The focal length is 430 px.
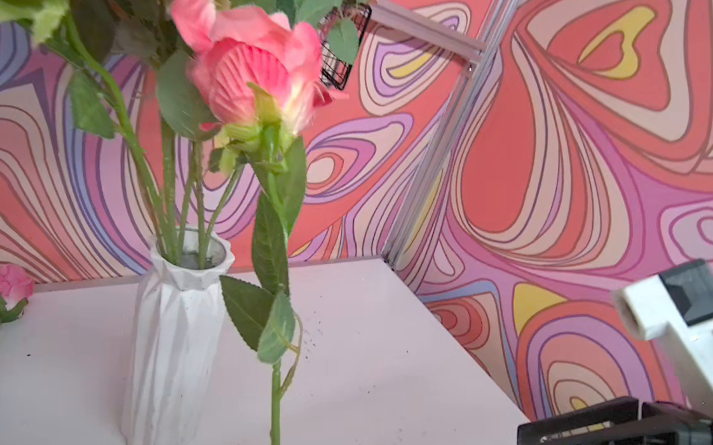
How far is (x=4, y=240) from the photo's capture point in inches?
21.80

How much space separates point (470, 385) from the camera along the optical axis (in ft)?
2.39

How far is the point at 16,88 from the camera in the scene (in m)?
0.49

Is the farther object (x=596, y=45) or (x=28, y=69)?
(x=596, y=45)

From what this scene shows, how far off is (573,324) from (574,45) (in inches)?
16.99

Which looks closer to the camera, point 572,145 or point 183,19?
point 183,19

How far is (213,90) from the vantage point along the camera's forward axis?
22.5cm

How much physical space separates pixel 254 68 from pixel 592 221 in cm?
65.0

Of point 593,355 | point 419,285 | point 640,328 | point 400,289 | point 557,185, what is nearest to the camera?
point 640,328

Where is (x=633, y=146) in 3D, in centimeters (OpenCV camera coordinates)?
(41.5, -10.3, 66.0)

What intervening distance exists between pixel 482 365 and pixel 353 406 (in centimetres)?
36.7

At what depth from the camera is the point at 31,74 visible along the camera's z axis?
1.634 feet

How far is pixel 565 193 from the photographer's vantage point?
2.414 feet

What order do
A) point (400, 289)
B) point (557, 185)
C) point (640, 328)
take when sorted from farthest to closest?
point (400, 289)
point (557, 185)
point (640, 328)

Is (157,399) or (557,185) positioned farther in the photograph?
(557,185)

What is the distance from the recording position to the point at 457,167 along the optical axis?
90.6cm

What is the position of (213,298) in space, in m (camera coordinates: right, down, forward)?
(-0.129, 0.065, 0.376)

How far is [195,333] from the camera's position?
37.3 cm

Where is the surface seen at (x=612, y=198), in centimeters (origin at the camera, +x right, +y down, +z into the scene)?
(39.9, -3.2, 68.0)

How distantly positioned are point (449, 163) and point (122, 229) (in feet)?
2.07

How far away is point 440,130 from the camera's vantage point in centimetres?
91.4

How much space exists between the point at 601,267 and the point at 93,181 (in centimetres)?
77.1

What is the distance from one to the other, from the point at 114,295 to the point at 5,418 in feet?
0.69
